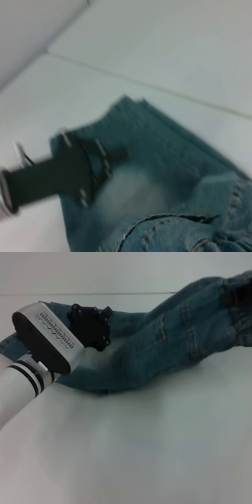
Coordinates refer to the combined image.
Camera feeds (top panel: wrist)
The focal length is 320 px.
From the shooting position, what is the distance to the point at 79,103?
67.3 centimetres

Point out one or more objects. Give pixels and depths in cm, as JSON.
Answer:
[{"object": "denim", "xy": [172, 174], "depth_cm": 46.5}]

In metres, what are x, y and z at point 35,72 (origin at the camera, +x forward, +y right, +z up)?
(0.832, -0.235, 0.139)

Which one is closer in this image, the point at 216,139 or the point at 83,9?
the point at 216,139

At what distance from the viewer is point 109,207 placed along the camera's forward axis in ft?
1.548

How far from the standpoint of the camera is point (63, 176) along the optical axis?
36.4 cm

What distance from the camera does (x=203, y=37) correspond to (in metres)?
0.639

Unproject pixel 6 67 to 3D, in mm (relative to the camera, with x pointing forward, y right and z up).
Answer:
(806, -301, 146)

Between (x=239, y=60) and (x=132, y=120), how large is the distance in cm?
21.3

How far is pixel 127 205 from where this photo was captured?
1.518ft

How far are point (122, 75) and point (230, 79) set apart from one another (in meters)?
0.227

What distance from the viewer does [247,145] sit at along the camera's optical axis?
0.448m

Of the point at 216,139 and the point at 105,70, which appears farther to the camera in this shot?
the point at 105,70

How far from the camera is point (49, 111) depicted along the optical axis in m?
0.696

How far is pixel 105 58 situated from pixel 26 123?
0.762 ft

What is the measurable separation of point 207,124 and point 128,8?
0.482m

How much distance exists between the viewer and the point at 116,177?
1.642 feet

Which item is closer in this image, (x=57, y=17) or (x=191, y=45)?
(x=191, y=45)
